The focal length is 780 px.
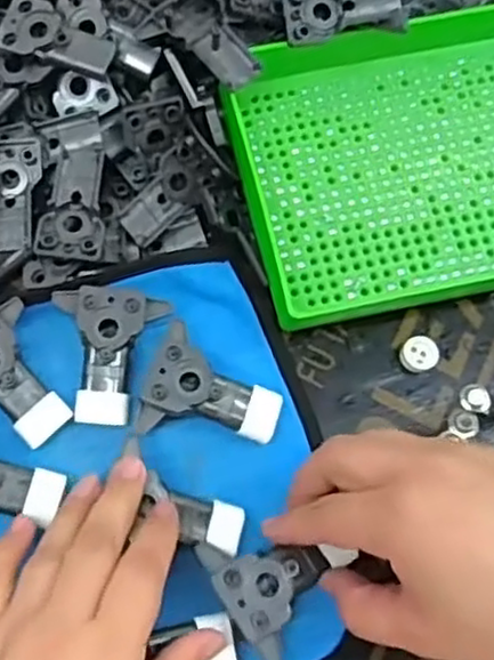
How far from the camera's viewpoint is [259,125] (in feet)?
1.391

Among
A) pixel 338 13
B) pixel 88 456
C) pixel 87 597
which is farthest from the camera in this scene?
pixel 338 13

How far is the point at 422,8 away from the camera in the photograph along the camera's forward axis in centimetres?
44.2

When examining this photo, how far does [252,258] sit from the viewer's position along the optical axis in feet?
1.312

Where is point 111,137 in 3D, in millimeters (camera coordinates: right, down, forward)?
(-73, -103, 407)

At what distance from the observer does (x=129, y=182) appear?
41.4cm

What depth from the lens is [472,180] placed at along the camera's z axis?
0.428 metres

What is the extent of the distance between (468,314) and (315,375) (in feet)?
0.291

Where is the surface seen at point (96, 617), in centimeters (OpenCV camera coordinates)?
(-5.7, 10.7, 29.0)

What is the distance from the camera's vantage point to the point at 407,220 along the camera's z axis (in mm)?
418

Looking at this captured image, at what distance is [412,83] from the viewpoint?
44.0cm

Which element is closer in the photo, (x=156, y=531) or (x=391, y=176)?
(x=156, y=531)

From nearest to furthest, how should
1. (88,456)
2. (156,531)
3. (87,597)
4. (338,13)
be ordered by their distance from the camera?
(87,597)
(156,531)
(88,456)
(338,13)

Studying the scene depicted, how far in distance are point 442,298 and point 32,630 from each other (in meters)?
0.258

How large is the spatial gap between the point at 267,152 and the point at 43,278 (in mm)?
138

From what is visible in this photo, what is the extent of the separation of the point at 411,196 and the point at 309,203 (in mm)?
54

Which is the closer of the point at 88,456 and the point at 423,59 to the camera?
the point at 88,456

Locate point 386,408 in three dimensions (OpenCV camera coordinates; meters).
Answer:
(0.068, 0.039, 0.402)

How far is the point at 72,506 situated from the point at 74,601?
5.4 cm

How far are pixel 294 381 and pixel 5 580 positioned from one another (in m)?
0.167

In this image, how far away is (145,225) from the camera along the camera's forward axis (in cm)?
39.8

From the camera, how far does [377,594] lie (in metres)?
0.323
